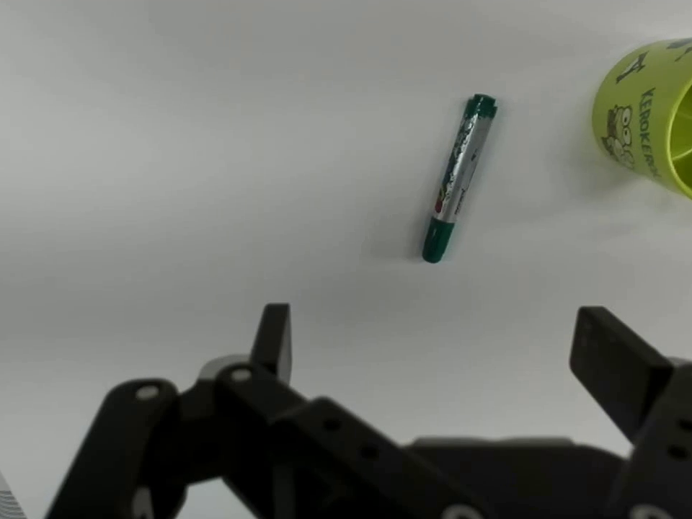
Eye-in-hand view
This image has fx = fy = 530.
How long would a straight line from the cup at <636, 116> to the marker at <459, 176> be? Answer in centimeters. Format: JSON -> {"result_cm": 10.8}
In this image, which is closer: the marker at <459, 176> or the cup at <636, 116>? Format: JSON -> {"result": "cup"}
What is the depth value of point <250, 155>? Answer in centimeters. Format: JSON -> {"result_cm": 37.7}
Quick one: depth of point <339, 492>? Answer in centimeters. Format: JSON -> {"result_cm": 8.1}
